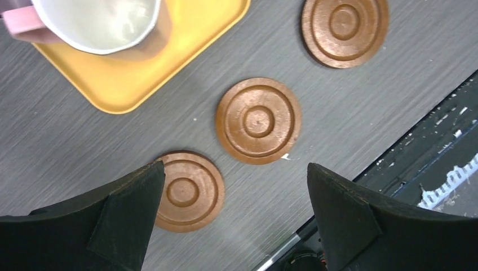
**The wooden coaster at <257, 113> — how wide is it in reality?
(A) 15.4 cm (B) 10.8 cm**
(B) 10.8 cm

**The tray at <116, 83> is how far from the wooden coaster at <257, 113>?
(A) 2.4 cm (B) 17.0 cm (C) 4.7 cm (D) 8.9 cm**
(B) 17.0 cm

